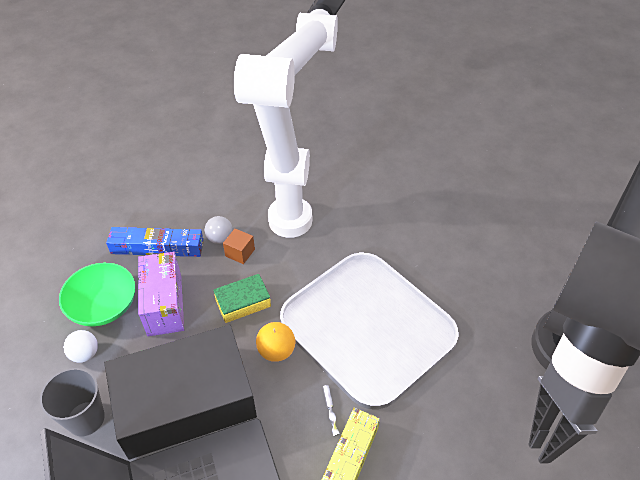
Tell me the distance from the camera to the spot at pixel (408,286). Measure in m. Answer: About 1.25 m.
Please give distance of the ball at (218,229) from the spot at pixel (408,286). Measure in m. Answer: About 0.39 m.
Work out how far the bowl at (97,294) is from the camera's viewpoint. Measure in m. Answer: About 1.25 m.
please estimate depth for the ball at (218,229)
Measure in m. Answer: About 1.29 m.
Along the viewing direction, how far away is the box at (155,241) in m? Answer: About 1.29 m.
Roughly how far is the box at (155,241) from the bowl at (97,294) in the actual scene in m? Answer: About 0.15 m.
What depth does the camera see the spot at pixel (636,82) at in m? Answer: About 1.68 m.
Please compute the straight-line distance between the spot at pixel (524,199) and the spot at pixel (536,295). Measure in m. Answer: About 0.26 m.
